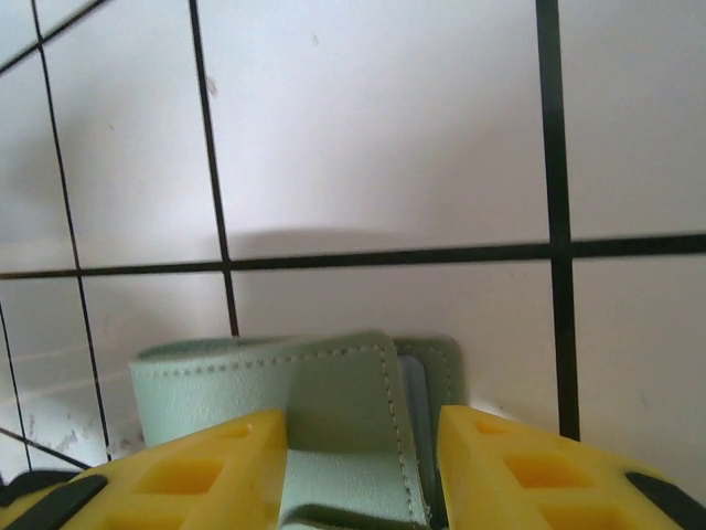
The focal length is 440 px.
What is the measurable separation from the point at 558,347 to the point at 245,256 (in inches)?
3.60

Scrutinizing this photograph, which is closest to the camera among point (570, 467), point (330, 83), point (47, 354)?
point (570, 467)

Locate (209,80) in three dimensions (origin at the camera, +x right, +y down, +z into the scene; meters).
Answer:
(-0.044, -0.059, 0.134)

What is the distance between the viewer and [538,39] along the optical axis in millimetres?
84

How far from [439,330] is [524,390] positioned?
0.023m

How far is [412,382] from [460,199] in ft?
0.149

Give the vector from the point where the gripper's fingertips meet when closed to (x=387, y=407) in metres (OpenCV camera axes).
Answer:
(0.006, -0.004, 0.004)

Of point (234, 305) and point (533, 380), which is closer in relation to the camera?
point (533, 380)

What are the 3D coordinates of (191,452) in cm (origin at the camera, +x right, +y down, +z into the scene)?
(-2.7, 3.0, 7.1)

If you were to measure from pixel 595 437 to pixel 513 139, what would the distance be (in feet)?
0.208

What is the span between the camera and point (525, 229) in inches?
3.56

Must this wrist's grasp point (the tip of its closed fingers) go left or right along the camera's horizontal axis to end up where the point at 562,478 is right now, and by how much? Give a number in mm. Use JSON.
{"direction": "right", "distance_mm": 32}

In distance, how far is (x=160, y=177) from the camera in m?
0.154

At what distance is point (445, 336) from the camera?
4.08 inches

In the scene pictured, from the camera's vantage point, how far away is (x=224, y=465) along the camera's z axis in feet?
0.223

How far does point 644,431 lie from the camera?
8.4 cm

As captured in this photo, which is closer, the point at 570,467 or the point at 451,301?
the point at 570,467

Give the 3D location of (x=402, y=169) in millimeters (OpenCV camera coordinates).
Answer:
(12, -24, 104)

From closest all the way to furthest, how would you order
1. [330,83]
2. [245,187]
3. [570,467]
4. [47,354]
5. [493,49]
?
[570,467] < [493,49] < [330,83] < [245,187] < [47,354]

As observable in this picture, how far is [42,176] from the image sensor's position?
20.2 centimetres

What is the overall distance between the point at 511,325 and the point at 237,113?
97mm

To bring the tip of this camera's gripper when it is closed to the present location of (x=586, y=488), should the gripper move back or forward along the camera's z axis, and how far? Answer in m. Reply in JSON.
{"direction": "back", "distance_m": 0.033}

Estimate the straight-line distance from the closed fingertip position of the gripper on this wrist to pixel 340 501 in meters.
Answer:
0.026

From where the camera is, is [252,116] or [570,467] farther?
[252,116]

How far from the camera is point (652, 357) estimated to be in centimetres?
8.1

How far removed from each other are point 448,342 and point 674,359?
0.143ft

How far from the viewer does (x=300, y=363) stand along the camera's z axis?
0.322 feet
